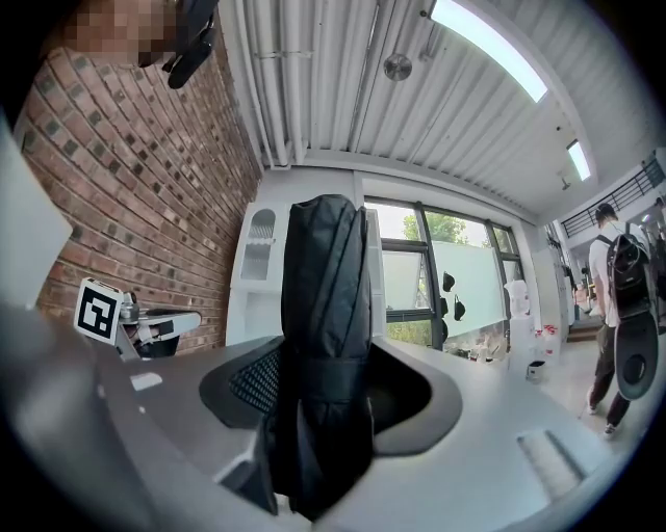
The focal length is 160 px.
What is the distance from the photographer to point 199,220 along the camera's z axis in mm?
695

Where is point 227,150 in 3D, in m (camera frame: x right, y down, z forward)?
(-0.699, -0.759, 0.816)

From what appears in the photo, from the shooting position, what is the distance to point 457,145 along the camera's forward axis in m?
1.26

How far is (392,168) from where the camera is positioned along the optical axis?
5.193 ft

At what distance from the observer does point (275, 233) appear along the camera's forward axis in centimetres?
100.1

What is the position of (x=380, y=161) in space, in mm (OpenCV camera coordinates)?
(573, -1165, 1595)

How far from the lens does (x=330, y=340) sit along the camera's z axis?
0.07 m

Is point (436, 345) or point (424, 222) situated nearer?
point (436, 345)

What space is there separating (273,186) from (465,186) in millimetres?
2528

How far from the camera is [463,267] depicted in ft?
5.85

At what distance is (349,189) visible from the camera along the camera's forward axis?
1599 millimetres

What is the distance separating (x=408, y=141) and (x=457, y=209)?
134.6 cm

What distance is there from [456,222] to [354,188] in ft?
5.66

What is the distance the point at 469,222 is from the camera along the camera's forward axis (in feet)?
6.69

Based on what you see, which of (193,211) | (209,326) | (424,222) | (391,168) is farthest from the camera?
(424,222)

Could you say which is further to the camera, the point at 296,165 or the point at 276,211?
the point at 296,165

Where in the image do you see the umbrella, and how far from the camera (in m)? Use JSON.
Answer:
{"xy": [324, 343], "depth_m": 0.072}

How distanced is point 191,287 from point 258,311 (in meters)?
0.56
